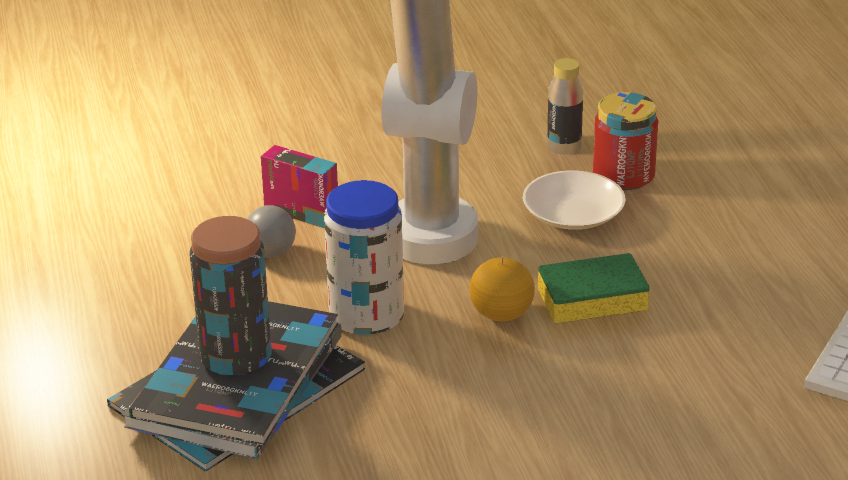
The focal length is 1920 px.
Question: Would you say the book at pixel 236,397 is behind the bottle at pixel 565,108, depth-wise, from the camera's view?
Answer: nope

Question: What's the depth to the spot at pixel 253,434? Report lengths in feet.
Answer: The spot at pixel 253,434 sits 6.1 ft from the camera.

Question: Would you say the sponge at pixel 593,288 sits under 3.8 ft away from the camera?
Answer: nope

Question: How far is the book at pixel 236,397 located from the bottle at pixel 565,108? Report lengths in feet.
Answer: As the crow flies, the book at pixel 236,397 to the bottle at pixel 565,108 is 2.1 ft.

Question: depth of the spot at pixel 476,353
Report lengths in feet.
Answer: The distance between the lens and the spot at pixel 476,353 is 6.6 ft.

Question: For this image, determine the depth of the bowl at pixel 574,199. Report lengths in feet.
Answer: The distance from the camera to the bowl at pixel 574,199 is 7.4 ft.

